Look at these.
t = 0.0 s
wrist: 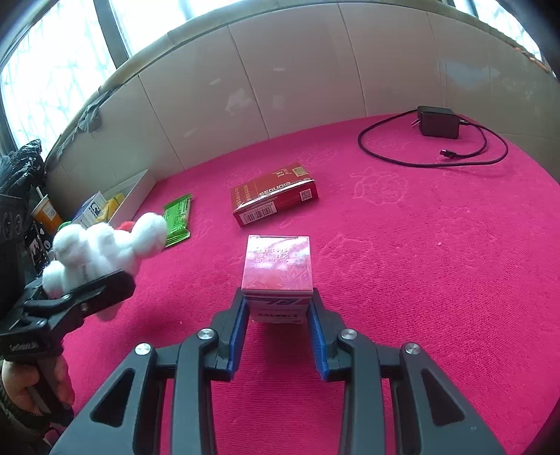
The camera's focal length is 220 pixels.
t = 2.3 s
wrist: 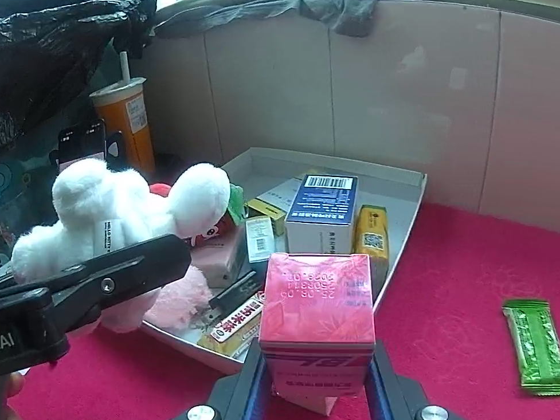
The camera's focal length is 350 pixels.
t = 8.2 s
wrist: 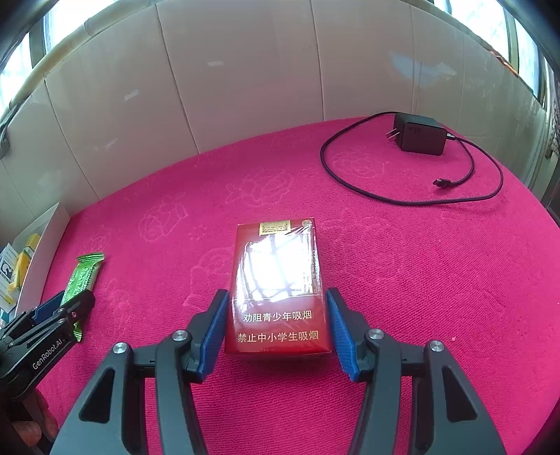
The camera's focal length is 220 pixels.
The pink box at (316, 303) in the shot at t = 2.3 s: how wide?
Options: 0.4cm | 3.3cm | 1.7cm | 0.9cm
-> 3.3cm
